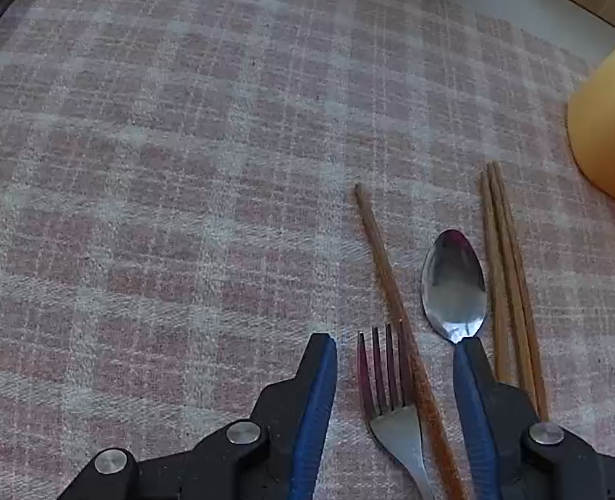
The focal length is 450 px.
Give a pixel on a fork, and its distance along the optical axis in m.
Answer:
(409,446), 0.170 m

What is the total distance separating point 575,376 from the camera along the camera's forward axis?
201 millimetres

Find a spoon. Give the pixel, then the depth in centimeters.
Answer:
(455, 294), 19.7 centimeters

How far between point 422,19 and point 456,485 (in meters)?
0.29

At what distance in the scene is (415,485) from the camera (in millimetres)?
164

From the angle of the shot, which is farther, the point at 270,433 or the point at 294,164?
the point at 294,164

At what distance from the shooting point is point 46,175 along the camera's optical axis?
6.93 inches

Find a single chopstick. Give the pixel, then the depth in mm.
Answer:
(422, 393), 179 mm

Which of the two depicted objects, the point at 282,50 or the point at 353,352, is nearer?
the point at 353,352

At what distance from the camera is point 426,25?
278 mm

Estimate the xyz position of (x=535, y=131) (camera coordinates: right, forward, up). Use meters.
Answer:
(0.151, 0.265, 0.081)

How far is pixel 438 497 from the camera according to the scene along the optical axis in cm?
16.4

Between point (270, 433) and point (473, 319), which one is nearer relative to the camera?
point (270, 433)

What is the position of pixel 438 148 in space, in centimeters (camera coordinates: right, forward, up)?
(7.2, 23.5, 5.6)

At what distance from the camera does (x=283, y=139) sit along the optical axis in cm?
21.2

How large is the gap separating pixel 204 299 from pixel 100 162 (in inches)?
3.12

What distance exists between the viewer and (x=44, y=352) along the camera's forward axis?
15.1cm

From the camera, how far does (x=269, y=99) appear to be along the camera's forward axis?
0.720 ft

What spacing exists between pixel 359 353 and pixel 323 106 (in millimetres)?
127

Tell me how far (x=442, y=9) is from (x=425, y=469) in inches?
12.11
